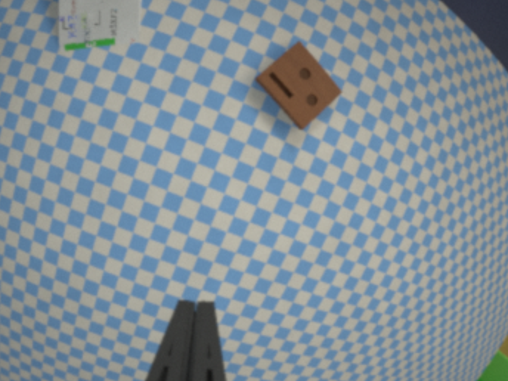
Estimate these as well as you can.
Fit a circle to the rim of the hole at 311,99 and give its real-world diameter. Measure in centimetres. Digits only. 1.2
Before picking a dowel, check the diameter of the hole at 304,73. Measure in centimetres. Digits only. 1.2
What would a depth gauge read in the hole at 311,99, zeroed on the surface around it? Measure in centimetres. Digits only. 0.5
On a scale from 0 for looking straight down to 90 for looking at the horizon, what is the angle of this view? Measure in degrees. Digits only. 16
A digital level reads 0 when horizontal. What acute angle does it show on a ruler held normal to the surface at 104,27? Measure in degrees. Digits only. 77
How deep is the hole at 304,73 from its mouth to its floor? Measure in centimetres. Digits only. 0.6
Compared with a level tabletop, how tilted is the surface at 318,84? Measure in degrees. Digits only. 1
